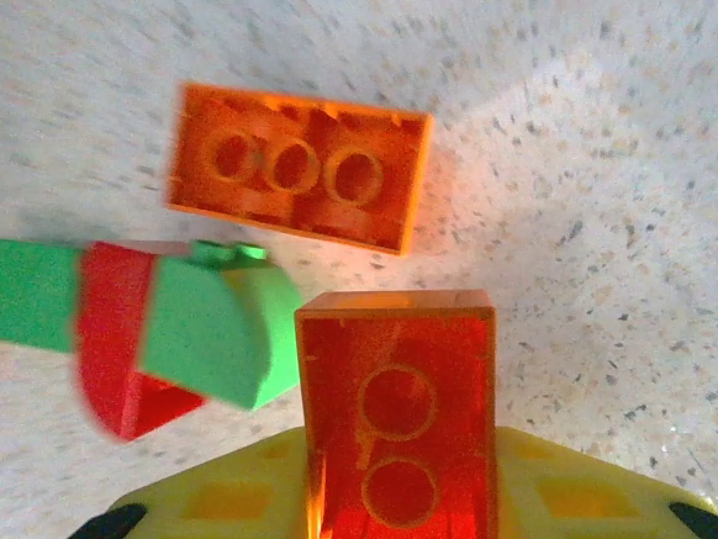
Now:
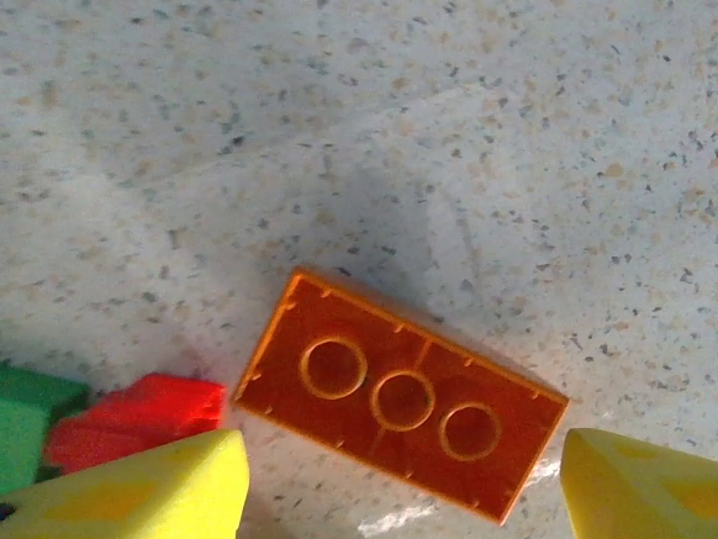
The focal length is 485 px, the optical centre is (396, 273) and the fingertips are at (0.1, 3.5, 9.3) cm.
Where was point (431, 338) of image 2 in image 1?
[307, 105]
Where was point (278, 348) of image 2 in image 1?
[188, 152]
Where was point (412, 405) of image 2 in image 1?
[300, 168]
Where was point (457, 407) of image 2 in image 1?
[340, 159]
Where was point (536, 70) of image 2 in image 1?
out of view
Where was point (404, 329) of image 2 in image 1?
[281, 106]
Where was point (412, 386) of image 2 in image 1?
[299, 153]
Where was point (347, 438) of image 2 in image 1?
[255, 210]
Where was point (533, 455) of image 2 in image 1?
[413, 181]
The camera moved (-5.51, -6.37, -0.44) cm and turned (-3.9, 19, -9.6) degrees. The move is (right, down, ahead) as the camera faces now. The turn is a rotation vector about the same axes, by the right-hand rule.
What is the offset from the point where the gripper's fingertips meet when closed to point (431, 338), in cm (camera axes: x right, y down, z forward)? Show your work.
Match in image 1: (307, 105)
Lens distortion: small
Corrected for the turn = (307, 105) rotated by (3.9, -19, 9.6) degrees = (157, 15)
Parallax in y = 15 - 338 = -323 px
Pixels from centre = 15 - 273 = -258 px
Depth = (focal length * move down - pixels from centre * move ahead) / parallax = (485 * (-6.37) - (-258) * (-0.44)) / (-323) = (-3089.45 - 113.52) / (-323) = -3202.97 / (-323) = 9.9 cm
Right of the camera = (x - centre x) * depth / focal length = (431 - 396) * 9.9 / 485 = 0.7 cm
Down from the camera = (y - centre y) * depth / focal length = (338 - 273) * 9.9 / 485 = 1.3 cm
From the fingertips = (right, down, depth) - fingertips = (0.7, 1.3, 9.9) - (0.1, 3.5, 9.3) = (0.6, -2.2, 0.6) cm
Would closing now pinch that exact spot? maybe
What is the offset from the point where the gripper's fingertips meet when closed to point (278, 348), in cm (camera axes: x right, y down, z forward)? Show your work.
Match in image 1: (188, 152)
Lens distortion: small
Corrected for the turn = (188, 152) rotated by (3.9, -19, 9.6) degrees = (-17, 25)
Parallax in y = 25 - 348 = -323 px
Pixels from centre = 25 - 273 = -248 px
Depth = (focal length * move down - pixels from centre * move ahead) / parallax = (485 * (-6.37) - (-248) * (-0.44)) / (-323) = (-3089.45 - 109.12) / (-323) = -3198.57 / (-323) = 9.9 cm
Right of the camera = (x - centre x) * depth / focal length = (278 - 396) * 9.9 / 485 = -2.4 cm
Down from the camera = (y - centre y) * depth / focal length = (348 - 273) * 9.9 / 485 = 1.5 cm
From the fingertips = (right, down, depth) - fingertips = (-2.4, 1.5, 9.9) - (0.1, 3.5, 9.3) = (-2.5, -2.0, 0.6) cm
Would closing now pinch that exact spot? maybe
